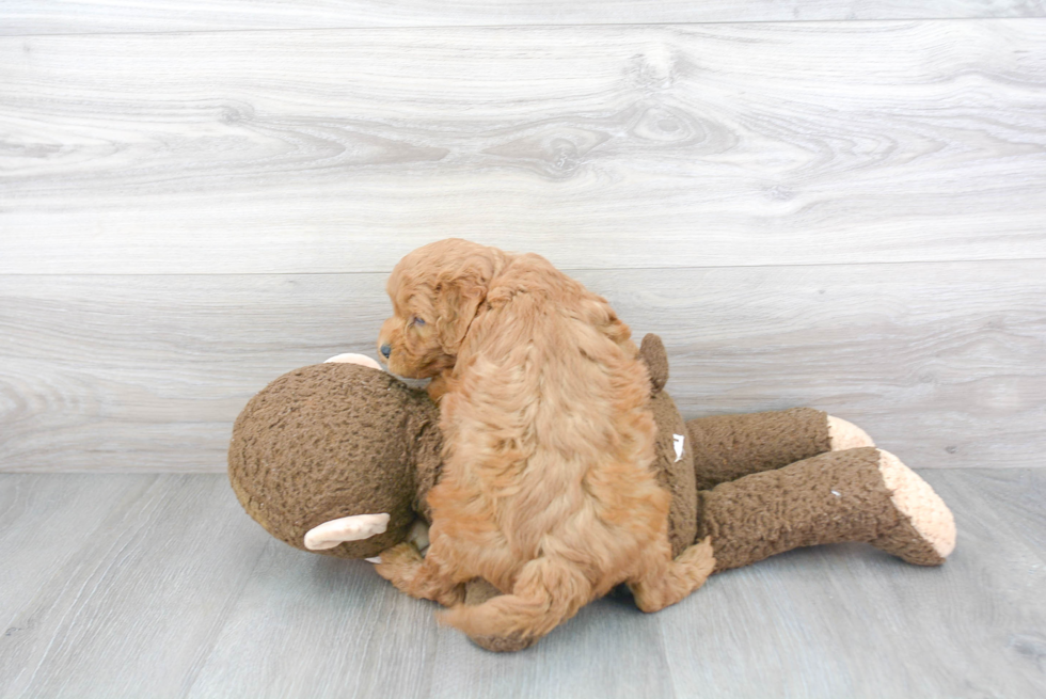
depth from camera for the golden puppy @ 531,444
A. 36.7 cm
B. 68.9 cm
Answer: B. 68.9 cm
